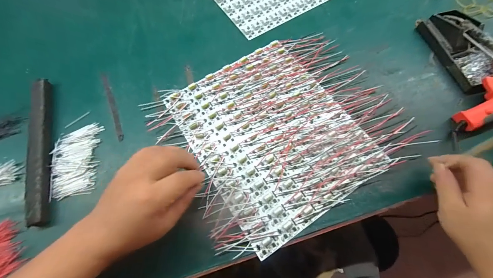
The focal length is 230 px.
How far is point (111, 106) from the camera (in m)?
0.376
